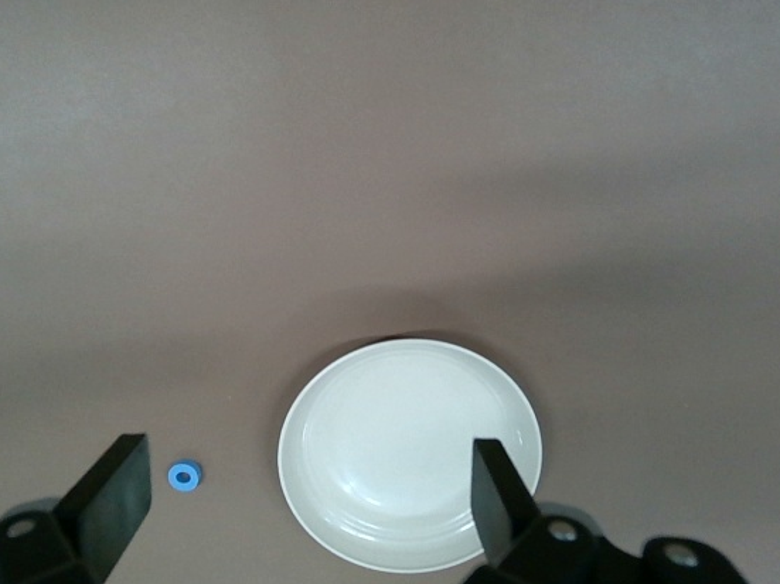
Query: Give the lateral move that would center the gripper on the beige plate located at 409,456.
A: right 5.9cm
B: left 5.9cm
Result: A
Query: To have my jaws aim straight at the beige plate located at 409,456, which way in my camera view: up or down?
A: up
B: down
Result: B
